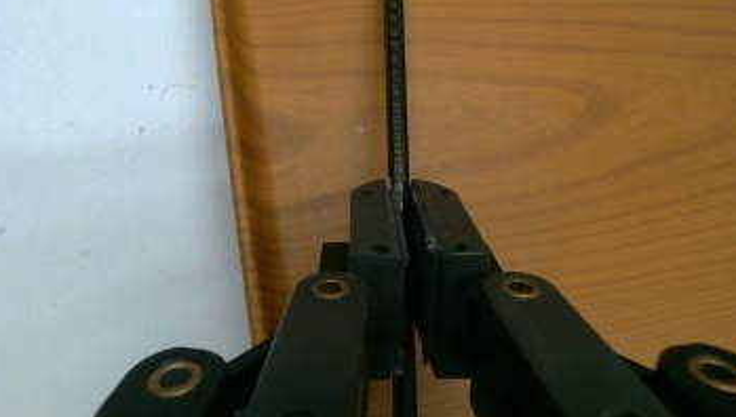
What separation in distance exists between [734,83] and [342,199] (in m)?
0.146

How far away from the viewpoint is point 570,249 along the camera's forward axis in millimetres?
124

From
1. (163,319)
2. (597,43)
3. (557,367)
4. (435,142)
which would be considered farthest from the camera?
(597,43)

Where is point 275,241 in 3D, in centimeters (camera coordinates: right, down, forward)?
(-2.2, 0.8, 10.9)

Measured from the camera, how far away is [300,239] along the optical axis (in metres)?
0.110

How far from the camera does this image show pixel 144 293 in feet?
0.351

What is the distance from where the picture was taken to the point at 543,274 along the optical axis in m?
0.120

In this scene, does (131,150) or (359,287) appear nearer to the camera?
(359,287)

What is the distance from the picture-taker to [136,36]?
12.9 centimetres

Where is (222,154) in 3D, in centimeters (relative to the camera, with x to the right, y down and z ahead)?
(-3.9, -1.4, 12.3)

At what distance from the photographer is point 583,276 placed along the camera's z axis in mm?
122

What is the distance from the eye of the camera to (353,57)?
0.430 ft

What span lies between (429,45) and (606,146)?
0.202 ft

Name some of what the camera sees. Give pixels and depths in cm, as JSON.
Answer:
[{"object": "chopstick", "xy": [397, 70], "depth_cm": 11.3}]

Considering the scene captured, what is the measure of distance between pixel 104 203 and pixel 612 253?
0.134 metres

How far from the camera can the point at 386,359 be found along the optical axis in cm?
7.7

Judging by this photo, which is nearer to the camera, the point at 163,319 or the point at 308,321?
the point at 308,321

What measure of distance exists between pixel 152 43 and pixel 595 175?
0.133 m
